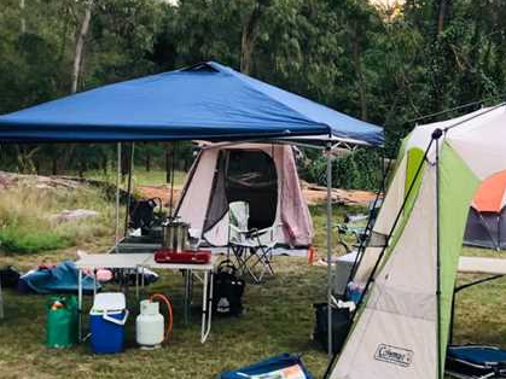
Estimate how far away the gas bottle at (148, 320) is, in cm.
561.3
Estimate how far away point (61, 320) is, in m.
5.613
